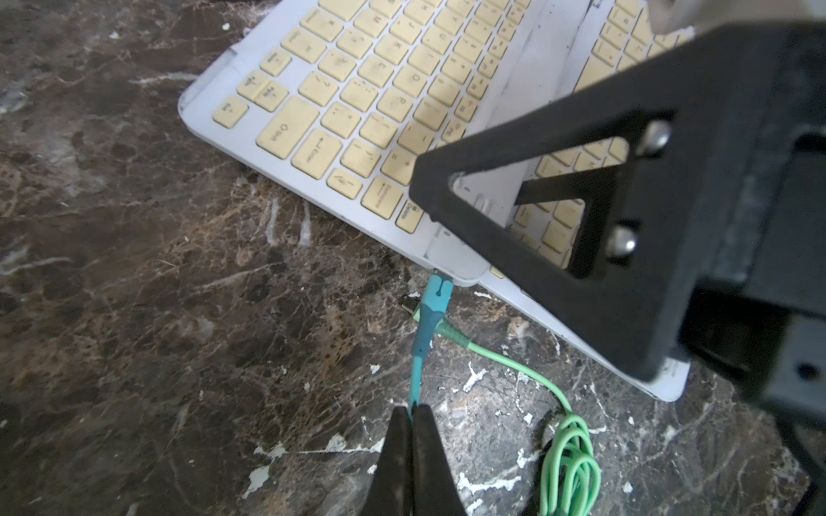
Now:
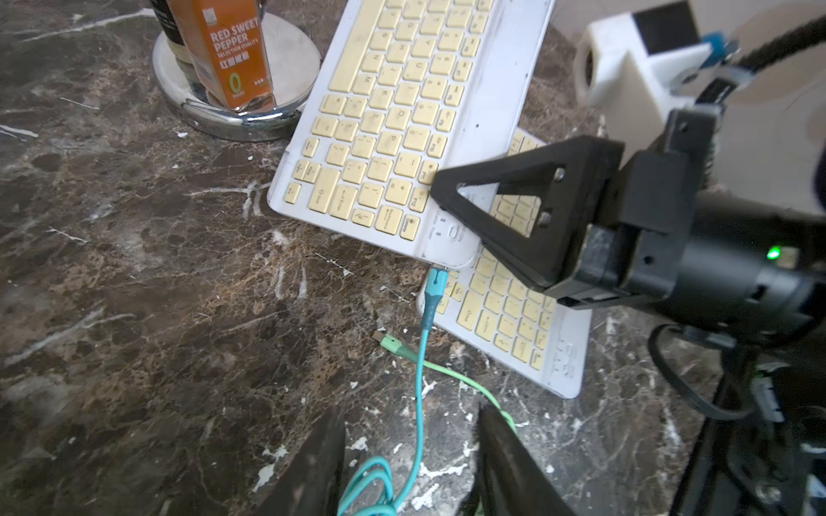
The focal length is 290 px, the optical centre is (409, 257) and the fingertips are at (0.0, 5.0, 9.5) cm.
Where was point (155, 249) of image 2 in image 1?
[94, 164]
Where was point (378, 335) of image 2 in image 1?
[410, 303]
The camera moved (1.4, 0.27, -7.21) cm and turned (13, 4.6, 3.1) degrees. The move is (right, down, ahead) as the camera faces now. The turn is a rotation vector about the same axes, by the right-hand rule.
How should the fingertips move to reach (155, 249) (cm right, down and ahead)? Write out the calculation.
Same point in image 1: (94, 164)
Lens distortion: small
With the camera's turn undone = (94, 164) rotated by (-13, -4.6, -3.1) degrees = (50, 246)
Parallax in x = 50 - 155 = -105 px
Pixels from centre = 50 - 409 = -359 px
Depth = (focal length × move right - pixels from centre × move ahead) / parallax = (290 × 1.4 - (-359) × (-7.21)) / (-105) = (406 - 2588.39) / (-105) = -2182.39 / (-105) = 20.8 cm
Right of the camera = (x - centre x) × depth / focal length = (155 - 409) × 20.8 / 290 = -18.2 cm
Down from the camera = (y - centre y) × depth / focal length = (249 - 257) × 20.8 / 290 = -0.6 cm
Offset = (right, down, depth) - fingertips = (-18.2, -0.6, 20.8) - (0.0, 5.0, 9.5) = (-18.2, -5.6, 11.3) cm
Between the fingers? no
